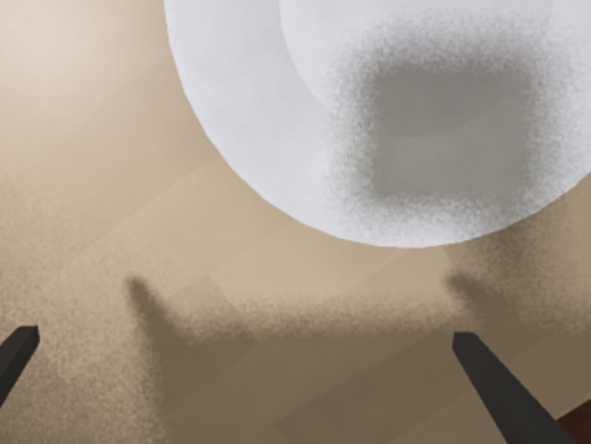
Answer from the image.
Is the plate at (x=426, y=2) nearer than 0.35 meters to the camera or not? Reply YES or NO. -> YES
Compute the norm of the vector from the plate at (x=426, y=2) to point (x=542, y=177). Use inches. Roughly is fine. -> 3 inches
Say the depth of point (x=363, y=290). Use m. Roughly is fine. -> 0.19 meters
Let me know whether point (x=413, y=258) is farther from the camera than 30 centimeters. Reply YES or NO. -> NO
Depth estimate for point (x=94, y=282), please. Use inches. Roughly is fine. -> 7 inches
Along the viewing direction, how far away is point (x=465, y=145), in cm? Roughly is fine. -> 17 centimeters
